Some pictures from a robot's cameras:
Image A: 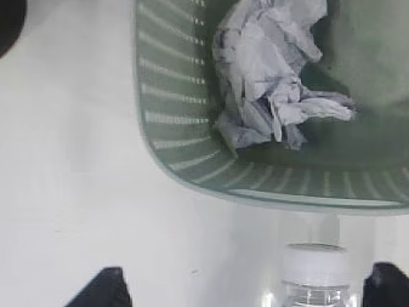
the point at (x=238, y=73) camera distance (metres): 0.287
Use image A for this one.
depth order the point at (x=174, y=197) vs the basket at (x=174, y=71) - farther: point at (x=174, y=197)
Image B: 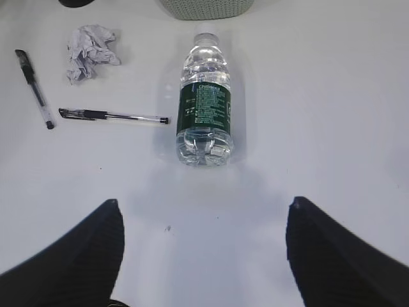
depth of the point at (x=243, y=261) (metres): 0.329
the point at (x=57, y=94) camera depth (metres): 0.441
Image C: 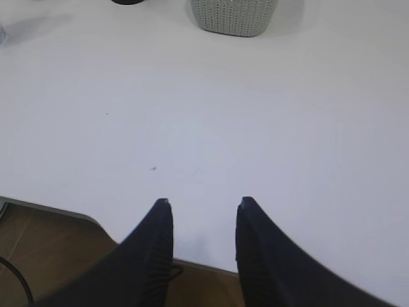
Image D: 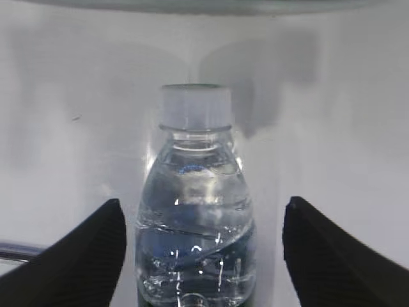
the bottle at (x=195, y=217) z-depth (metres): 0.135
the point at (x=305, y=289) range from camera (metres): 0.099
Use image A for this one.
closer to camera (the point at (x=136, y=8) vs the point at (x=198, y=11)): point at (x=136, y=8)
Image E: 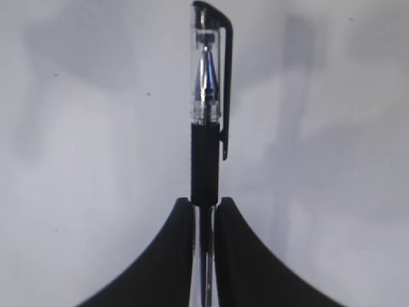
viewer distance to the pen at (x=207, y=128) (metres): 0.103
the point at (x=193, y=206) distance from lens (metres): 0.107
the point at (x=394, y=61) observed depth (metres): 0.176
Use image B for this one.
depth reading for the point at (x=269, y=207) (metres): 0.343
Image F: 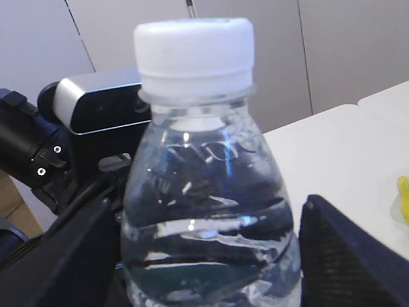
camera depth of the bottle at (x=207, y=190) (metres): 0.105
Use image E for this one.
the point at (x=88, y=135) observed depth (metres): 0.176
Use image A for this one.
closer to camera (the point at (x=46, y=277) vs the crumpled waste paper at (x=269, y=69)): crumpled waste paper at (x=269, y=69)
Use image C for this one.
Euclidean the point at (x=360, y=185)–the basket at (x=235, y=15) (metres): 0.311
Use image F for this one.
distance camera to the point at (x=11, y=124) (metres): 0.341
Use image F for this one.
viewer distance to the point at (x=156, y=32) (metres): 0.101
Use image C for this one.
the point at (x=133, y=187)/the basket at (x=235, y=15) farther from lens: basket at (x=235, y=15)
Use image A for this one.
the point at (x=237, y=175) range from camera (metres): 0.281
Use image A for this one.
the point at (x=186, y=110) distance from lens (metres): 0.292
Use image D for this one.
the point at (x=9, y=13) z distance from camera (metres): 0.163
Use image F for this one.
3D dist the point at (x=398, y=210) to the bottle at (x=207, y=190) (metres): 0.530
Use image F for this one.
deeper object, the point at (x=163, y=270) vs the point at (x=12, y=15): point at (x=12, y=15)
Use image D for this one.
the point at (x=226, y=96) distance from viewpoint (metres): 0.172
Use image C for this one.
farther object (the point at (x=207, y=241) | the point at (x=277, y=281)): point at (x=207, y=241)
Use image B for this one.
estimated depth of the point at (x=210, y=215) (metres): 0.351
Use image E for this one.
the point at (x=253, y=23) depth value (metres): 0.166
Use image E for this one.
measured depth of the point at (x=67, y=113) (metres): 0.173
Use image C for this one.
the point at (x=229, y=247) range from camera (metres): 0.331
